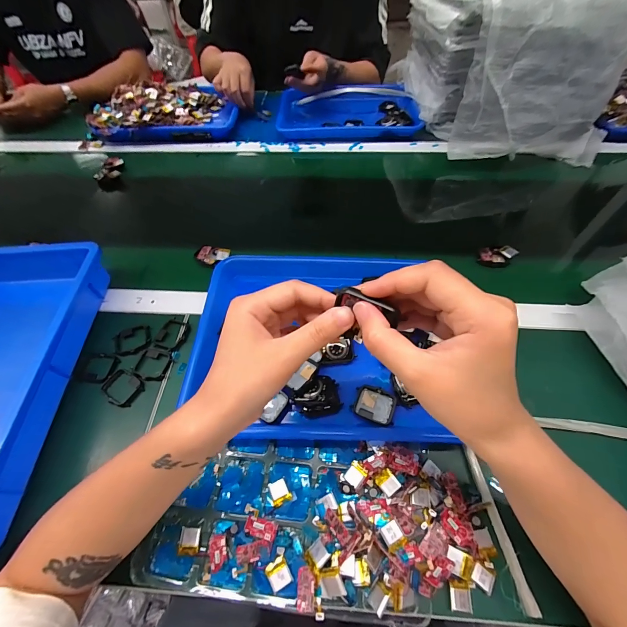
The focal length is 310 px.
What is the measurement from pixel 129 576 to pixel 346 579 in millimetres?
192

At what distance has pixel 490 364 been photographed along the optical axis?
0.160 metres

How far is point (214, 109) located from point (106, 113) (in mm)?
247

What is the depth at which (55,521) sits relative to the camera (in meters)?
0.239

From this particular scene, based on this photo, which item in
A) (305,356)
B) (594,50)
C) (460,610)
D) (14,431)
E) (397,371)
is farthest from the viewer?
(594,50)

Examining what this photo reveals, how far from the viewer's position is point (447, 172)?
693 mm

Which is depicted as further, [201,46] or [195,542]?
[201,46]

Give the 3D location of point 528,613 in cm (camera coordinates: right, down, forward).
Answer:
(18.1, 25.3, 25.9)

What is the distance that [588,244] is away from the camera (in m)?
0.774

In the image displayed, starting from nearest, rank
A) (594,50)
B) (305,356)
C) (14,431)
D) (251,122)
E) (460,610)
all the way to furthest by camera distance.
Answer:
(305,356) < (460,610) < (14,431) < (594,50) < (251,122)

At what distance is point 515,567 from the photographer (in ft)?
0.894

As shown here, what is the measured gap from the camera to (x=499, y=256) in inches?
18.50

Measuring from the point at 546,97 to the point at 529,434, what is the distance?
0.637m

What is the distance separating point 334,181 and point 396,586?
986 millimetres

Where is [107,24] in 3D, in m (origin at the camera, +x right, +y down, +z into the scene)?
(-0.586, -0.820, 0.876)

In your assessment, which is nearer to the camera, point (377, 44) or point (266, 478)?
point (266, 478)

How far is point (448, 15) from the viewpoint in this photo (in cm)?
53.9

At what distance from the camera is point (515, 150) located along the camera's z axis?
1.937 feet

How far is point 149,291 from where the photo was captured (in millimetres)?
472

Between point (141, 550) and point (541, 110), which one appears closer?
point (141, 550)

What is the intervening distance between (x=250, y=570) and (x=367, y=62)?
102.7cm

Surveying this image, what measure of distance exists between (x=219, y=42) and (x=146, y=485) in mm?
1080

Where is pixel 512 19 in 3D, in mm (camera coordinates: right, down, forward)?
(318, -470, 492)
